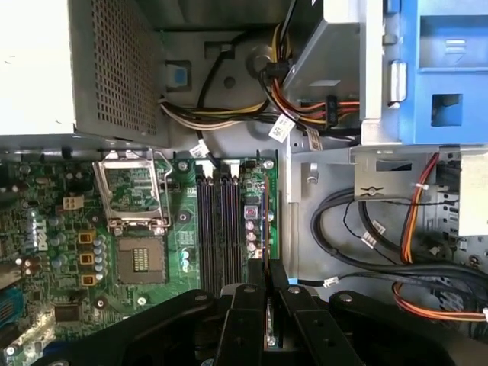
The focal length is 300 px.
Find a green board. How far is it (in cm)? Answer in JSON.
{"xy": [69, 308], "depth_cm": 26.2}
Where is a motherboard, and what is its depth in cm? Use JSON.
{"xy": [87, 266], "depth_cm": 25.9}
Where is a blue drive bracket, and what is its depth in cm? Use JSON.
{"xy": [443, 32], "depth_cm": 10.5}
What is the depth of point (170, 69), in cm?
25.7
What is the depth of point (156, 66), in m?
0.227
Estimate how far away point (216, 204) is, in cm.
25.2
